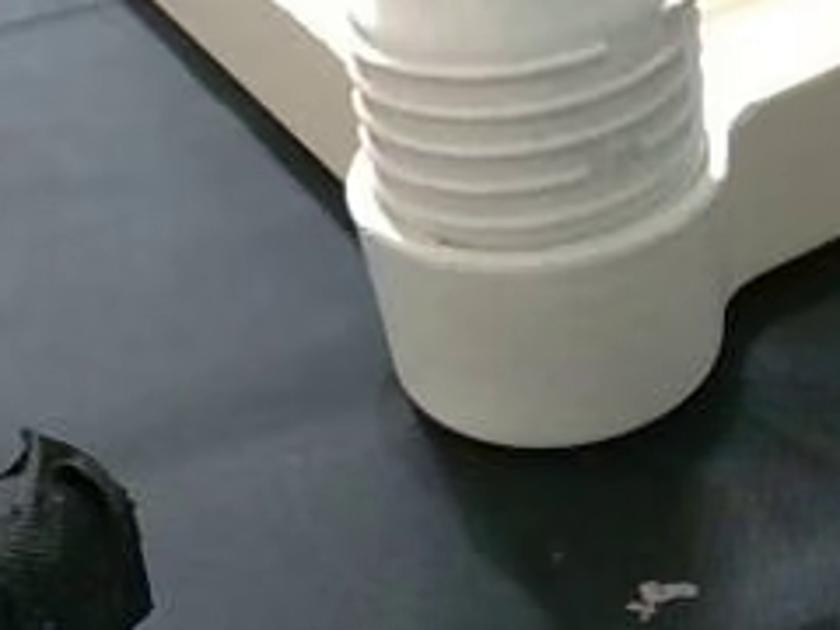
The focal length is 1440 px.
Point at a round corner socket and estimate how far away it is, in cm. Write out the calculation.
Pixel: (575, 344)
Endpoints: (378, 300), (721, 314)
Span in pixels = sqrt((721 - 378)^2 + (314 - 300)^2) = 343 px
True span: about 4.8 cm
Depth = focal length * true span / span in pixels = 1440 * 4.8 / 343 = 20.2 cm
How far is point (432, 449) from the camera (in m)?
0.207
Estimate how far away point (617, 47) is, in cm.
16.9
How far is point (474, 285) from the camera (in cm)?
18.5
